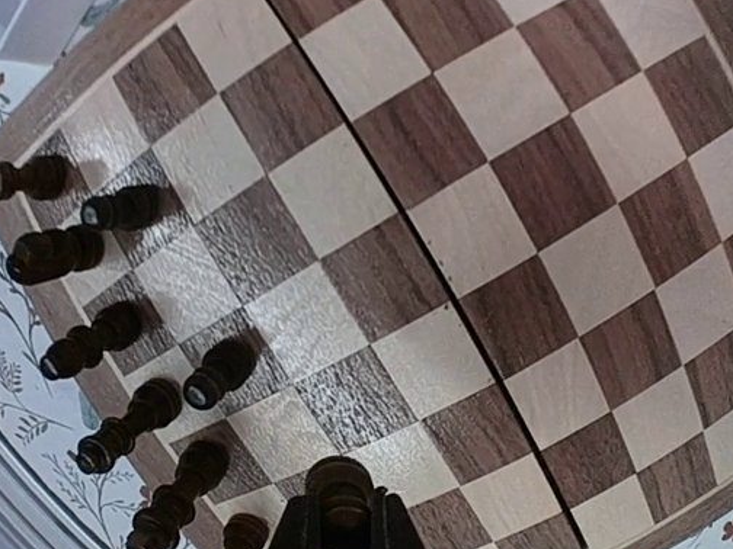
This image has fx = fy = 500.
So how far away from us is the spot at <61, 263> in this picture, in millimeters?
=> 137 millimeters
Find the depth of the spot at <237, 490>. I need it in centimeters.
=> 17 centimeters
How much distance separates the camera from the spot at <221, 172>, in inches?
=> 6 inches
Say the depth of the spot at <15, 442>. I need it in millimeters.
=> 215 millimeters
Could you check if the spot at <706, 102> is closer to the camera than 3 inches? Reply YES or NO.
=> NO
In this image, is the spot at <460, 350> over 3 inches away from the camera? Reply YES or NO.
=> YES
